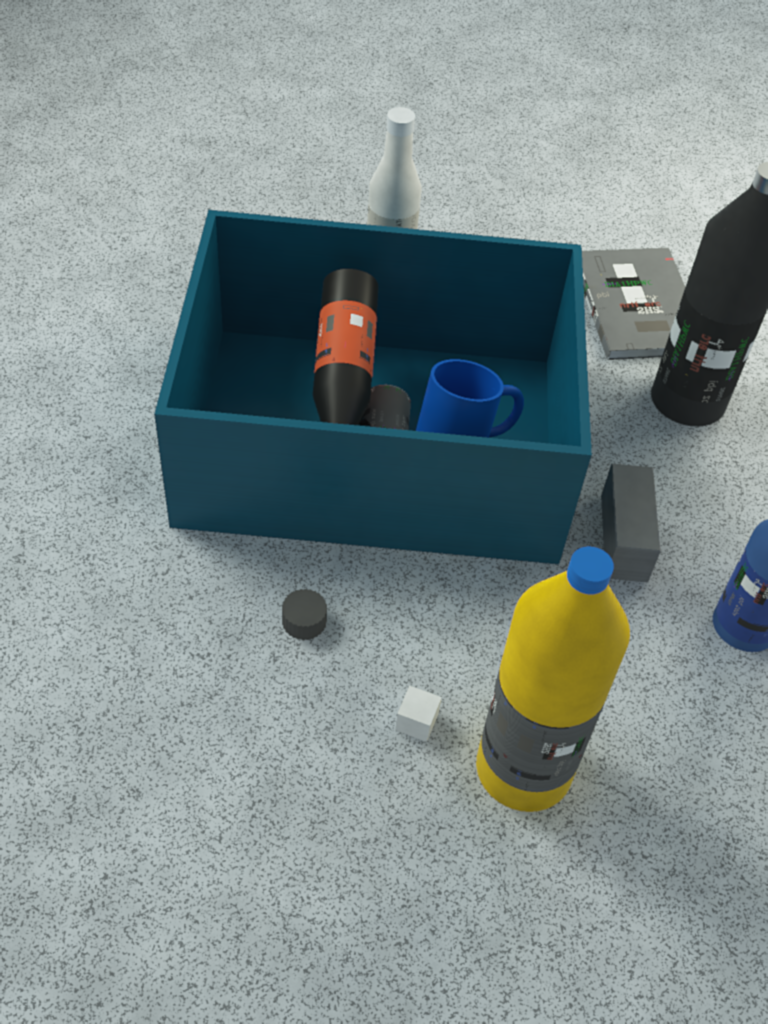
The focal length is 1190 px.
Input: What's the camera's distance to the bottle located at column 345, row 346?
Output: 1.22 m, roughly.
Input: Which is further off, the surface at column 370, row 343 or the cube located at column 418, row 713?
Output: the surface at column 370, row 343
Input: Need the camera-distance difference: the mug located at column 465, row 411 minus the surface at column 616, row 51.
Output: -0.72 m.
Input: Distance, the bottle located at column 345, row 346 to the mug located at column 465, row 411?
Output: Straight line: 0.17 m.
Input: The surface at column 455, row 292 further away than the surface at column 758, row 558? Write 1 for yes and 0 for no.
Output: 1
